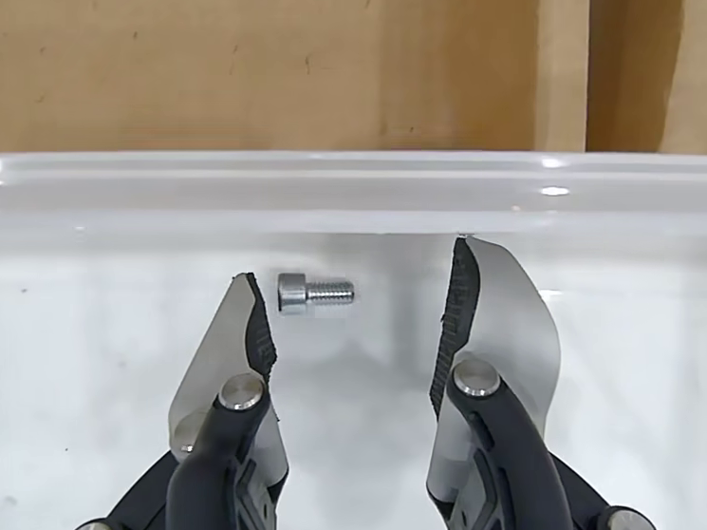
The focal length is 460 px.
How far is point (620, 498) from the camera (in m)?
0.145
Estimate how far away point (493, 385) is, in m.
0.082
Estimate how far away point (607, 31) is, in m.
0.107
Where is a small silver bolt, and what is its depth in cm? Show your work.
Pixel: (315, 294)
Opposite edges: (277, 293), (355, 293)
Span in pixels = 355 - 277 = 78 px
Real span ≈ 2.3 cm
Distance = focal length * real span / span in pixels = 460 * 2.3 / 78 = 13.6 cm
